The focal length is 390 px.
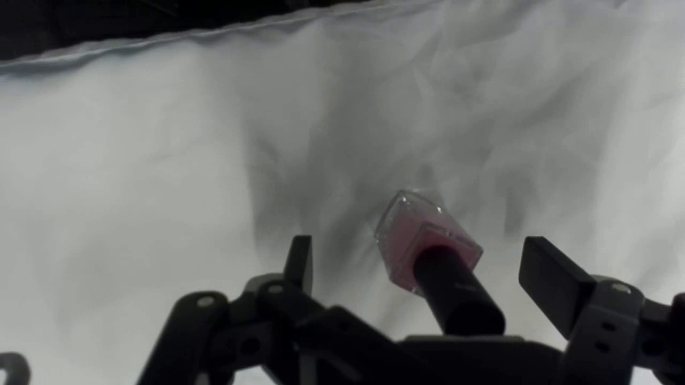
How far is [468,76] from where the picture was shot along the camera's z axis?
0.545 feet

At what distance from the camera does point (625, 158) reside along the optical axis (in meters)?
0.182

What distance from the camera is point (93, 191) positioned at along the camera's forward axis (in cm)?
17.0

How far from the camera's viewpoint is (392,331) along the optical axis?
201mm

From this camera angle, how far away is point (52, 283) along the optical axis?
0.597ft

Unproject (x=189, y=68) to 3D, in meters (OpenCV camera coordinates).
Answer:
(-0.063, -0.051, 0.158)

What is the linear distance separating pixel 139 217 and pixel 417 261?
0.124 metres

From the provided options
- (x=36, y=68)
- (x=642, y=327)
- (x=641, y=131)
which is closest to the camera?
(x=642, y=327)

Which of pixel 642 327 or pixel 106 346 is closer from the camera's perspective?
pixel 642 327

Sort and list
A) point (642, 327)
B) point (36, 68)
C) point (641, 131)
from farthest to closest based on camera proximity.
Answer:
point (641, 131) > point (36, 68) > point (642, 327)

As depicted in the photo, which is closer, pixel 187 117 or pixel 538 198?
pixel 187 117

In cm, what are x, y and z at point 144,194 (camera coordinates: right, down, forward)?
(-8.8, 0.0, 17.2)

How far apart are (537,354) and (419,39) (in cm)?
12.3

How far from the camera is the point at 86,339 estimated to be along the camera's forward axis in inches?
7.55

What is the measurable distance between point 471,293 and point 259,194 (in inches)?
4.02

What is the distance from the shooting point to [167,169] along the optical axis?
170 millimetres

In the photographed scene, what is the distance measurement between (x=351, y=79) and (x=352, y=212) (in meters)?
0.059

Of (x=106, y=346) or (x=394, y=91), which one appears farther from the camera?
(x=106, y=346)

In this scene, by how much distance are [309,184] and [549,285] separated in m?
0.103

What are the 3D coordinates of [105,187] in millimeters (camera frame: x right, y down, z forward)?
(-104, -3, 170)

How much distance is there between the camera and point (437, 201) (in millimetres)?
182

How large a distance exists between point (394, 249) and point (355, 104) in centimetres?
6.3

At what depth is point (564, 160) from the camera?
180 millimetres
